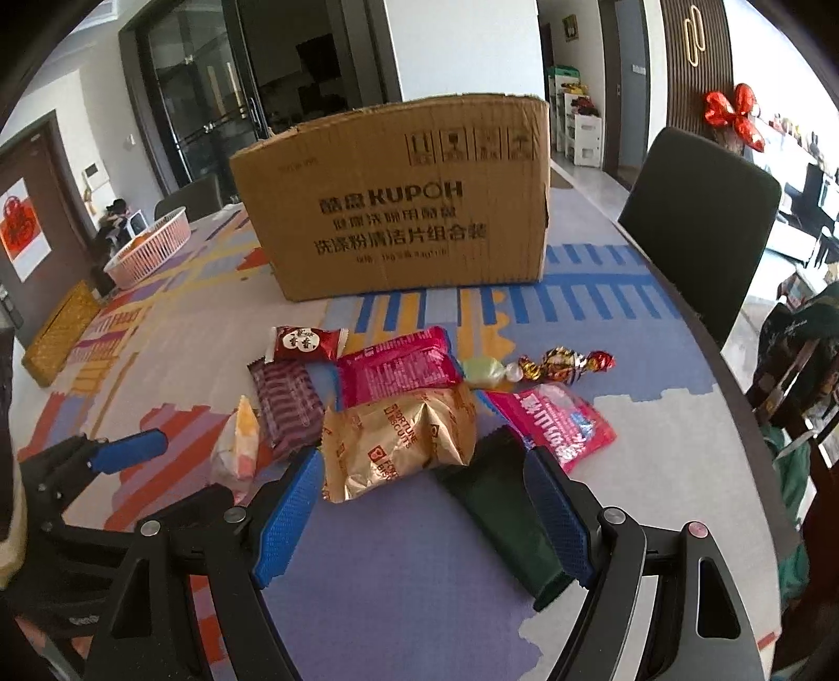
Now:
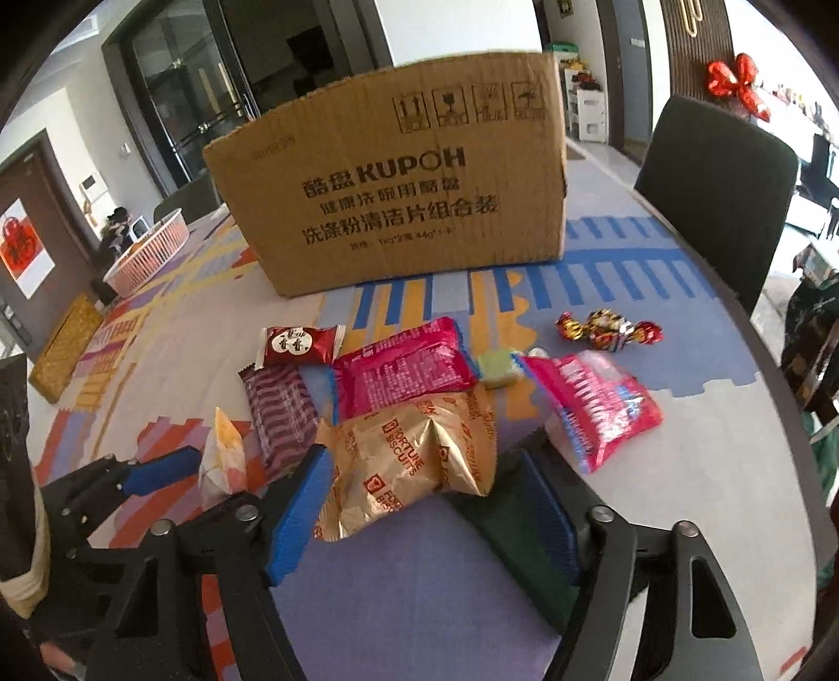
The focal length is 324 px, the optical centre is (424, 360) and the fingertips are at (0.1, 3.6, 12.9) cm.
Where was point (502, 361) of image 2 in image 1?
[483, 365]
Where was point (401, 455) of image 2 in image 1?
[400, 430]
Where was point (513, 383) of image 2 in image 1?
[489, 387]
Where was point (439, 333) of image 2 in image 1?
[431, 340]
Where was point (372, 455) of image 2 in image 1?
[375, 431]
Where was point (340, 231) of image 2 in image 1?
[348, 245]
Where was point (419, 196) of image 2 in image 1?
[420, 220]
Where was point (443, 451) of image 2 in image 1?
[434, 428]
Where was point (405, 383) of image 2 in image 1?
[401, 379]
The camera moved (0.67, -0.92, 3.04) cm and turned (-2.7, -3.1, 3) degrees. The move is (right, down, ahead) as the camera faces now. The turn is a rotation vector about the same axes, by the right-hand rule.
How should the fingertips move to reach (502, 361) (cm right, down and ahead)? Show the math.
Match in image 1: (483, 365)
Lens distortion: small
Corrected for the turn = (483, 365) rotated by (2.7, 3.1, -3) degrees = (501, 346)
Parallax in y = 346 − 361 = -15 px
Pixels from centre = 346 − 360 = -14 px
Depth = (focal length × move down − pixels from centre × move ahead) ÷ parallax = (324 × (-0.92) − (-14) × 3.04) ÷ (-15) = (-298.08 − (-42.56)) ÷ (-15) = -255.52 ÷ (-15) = 17.0 cm
Right of the camera = (x − centre x) × depth ÷ focal length = (502 − 424) × 17.0 ÷ 324 = 4.1 cm
Down from the camera = (y − centre y) × depth ÷ focal length = (361 − 360) × 17.0 ÷ 324 = 0.1 cm
From the fingertips = (right, down, depth) − fingertips = (4.1, 0.1, 17.0) − (0.1, 3.6, 12.9) = (4.0, -3.5, 4.1) cm
If I closed now, would that point be between the fingertips? no
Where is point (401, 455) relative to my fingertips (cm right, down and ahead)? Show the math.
Match in image 1: (400, 430)
Lens distortion: small
Corrected for the turn = (400, 430) rotated by (2.7, 3.1, -3) degrees = (421, 415)
Parallax in y = 415 − 455 = -40 px
Pixels from centre = 415 − 360 = 55 px
Depth = (focal length × move down − pixels from centre × move ahead) ÷ parallax = (324 × (-0.92) − 55 × 3.04) ÷ (-40) = (-298.08 − 167.2) ÷ (-40) = -465.28 ÷ (-40) = 11.6 cm
Right of the camera = (x − centre x) × depth ÷ focal length = (401 − 424) × 11.6 ÷ 324 = -0.8 cm
Down from the camera = (y − centre y) × depth ÷ focal length = (455 − 360) × 11.6 ÷ 324 = 3.4 cm
From the fingertips = (right, down, depth) − fingertips = (-0.8, 3.4, 11.6) − (0.1, 3.6, 12.9) = (-0.9, -0.2, -1.3) cm
If I closed now, would that point be between the fingertips? yes
